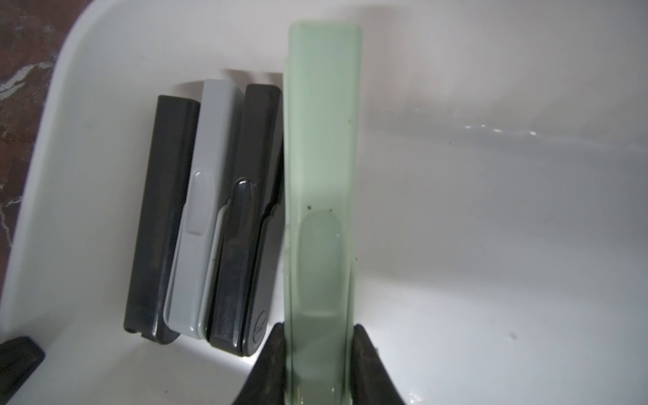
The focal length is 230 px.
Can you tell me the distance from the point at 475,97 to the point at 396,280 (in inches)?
3.93

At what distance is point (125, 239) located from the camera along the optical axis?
0.14 metres

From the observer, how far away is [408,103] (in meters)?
0.13

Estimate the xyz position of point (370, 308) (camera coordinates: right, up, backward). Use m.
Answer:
(0.033, -0.060, -0.139)

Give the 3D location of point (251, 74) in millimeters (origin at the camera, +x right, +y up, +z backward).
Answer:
(-37, 68, -129)

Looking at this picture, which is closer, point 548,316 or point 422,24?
point 422,24

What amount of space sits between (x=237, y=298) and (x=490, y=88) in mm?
156

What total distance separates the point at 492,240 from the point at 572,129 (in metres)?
0.06

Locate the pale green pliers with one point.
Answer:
[320,175]

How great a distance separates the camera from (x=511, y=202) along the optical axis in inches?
4.86

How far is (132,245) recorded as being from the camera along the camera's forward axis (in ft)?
0.48

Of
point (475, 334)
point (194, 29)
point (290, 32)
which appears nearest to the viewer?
point (290, 32)

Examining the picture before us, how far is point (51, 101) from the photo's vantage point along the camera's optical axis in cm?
10.7

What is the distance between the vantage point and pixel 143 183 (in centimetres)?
14.2

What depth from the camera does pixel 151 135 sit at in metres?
0.13

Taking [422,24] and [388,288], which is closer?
[422,24]

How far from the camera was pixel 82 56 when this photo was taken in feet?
0.35

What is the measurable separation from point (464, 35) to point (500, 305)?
4.92 inches
